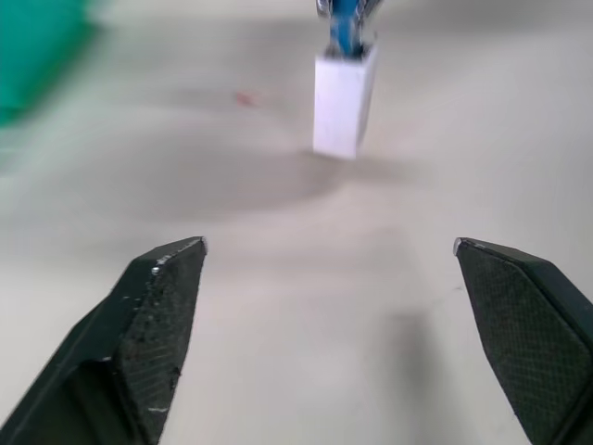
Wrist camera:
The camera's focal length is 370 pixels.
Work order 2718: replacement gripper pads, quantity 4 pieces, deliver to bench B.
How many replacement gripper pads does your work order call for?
The work order calls for 4 pieces.
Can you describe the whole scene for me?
Two dark, textured gripper fingers reach in from the lower left and lower right over a pale surface. Beyond them, a small white block-like object with a blue part on top is near the top of the view. A blurry green object is partly visible in the upper left corner.
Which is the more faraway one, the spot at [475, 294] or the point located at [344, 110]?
point located at [344, 110]
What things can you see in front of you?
White block-like object with blue part, green object, pale surface, two dark gripper fingers
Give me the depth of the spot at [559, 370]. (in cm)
6.2
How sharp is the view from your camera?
Gripper fingers fairly sharp, background blurry
